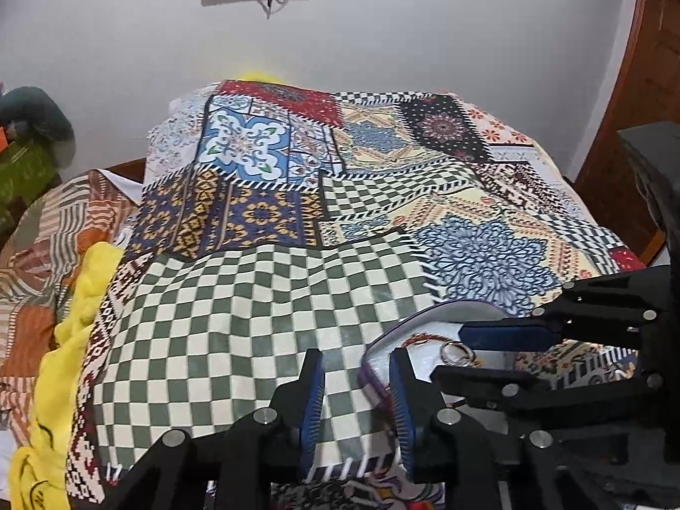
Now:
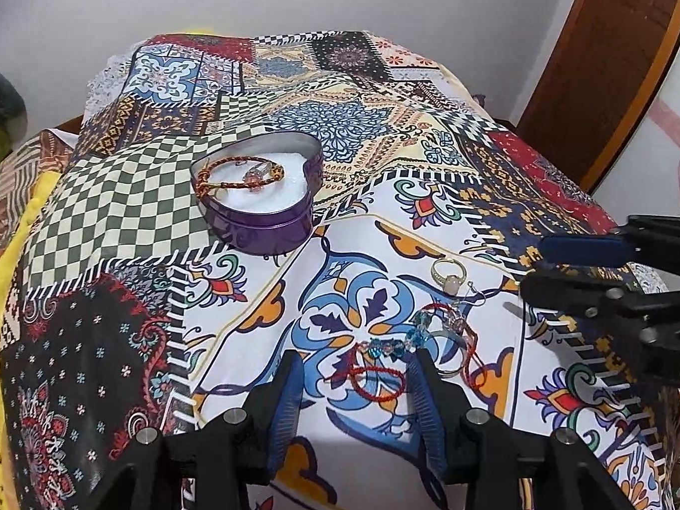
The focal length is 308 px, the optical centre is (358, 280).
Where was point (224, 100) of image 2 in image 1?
[327, 184]
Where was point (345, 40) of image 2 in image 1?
[435, 105]
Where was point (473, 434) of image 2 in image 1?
on the gripper
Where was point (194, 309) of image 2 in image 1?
out of view
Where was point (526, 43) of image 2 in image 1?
[583, 95]
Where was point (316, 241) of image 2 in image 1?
hidden
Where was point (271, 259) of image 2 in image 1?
hidden
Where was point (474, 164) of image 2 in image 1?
hidden
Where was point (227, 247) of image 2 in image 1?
hidden
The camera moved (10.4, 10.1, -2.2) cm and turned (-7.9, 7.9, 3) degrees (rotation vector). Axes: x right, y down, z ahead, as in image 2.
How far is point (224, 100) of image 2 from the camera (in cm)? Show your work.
Match in image 1: (327, 184)
Lens distortion: too large to triangulate
Depth by eye ~ 37.7 cm
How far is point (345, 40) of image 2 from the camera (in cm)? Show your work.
Match in image 1: (435, 105)
Lens distortion: too large to triangulate
Depth by eye ~ 58.1 cm
